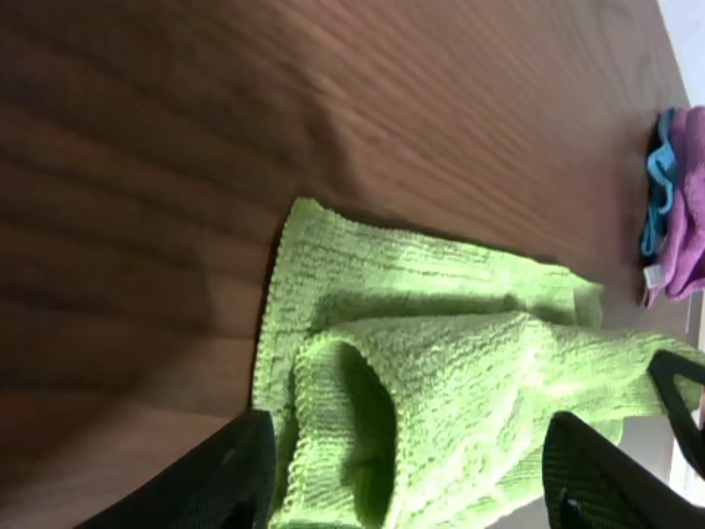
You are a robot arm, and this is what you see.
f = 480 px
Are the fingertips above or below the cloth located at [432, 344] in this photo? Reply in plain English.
In the photo, the fingertips are below the cloth located at [432, 344].
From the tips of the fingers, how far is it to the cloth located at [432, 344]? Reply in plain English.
4.8 cm in a straight line.
